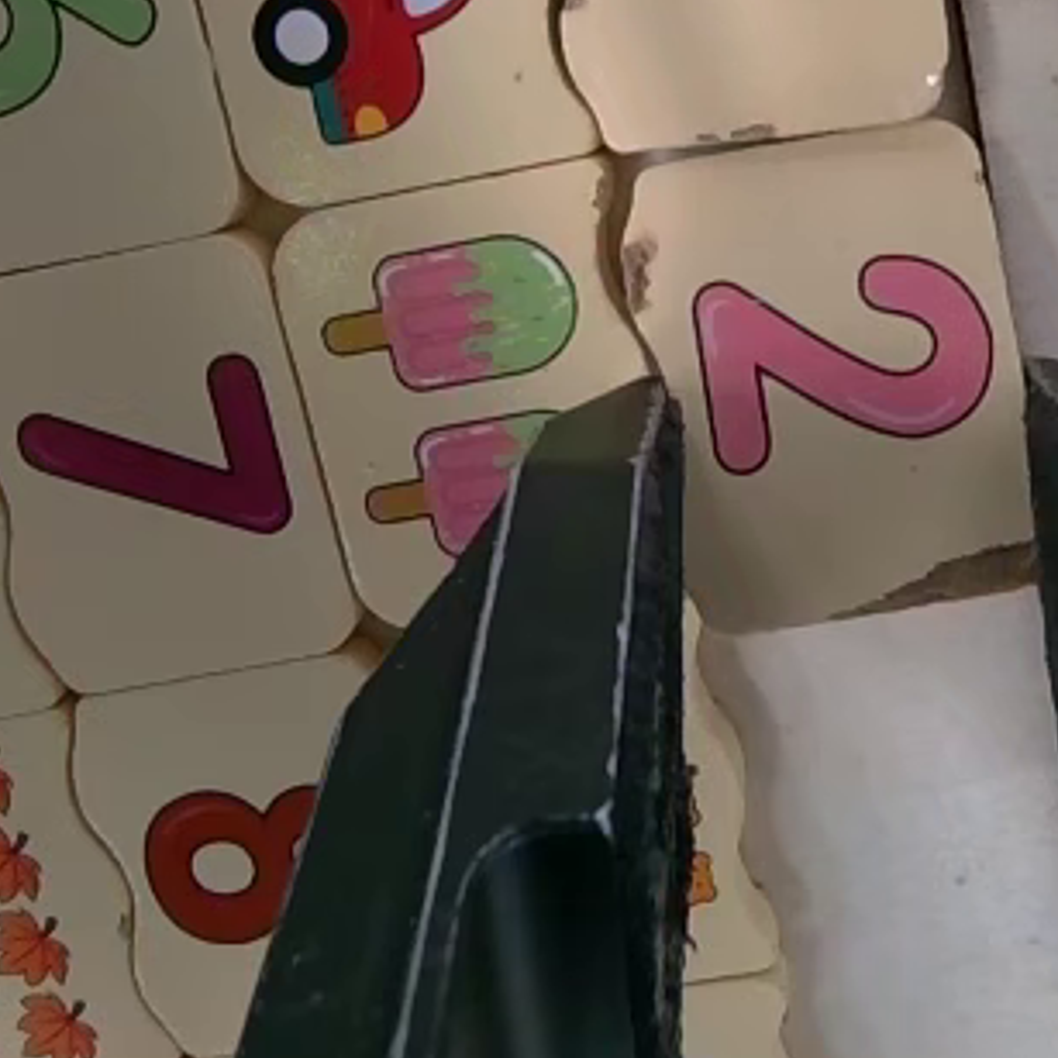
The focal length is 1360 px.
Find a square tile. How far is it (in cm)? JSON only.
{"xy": [832, 270], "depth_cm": 10.4}
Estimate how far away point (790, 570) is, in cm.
10.8
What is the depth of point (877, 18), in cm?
10.1
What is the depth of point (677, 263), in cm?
10.6
